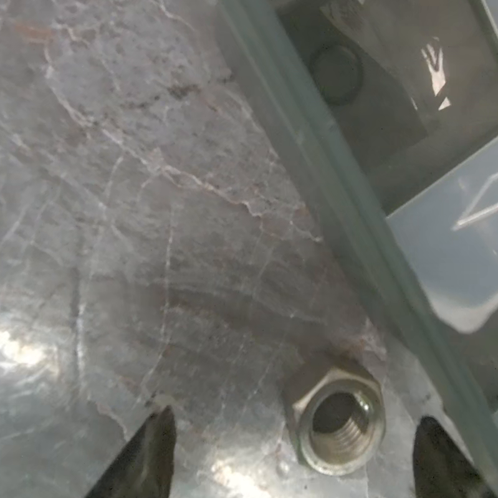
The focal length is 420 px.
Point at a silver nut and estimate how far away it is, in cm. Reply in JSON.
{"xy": [331, 391], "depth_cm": 10.5}
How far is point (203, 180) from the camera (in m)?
0.105
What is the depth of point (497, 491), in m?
0.091
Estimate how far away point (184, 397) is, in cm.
10.6
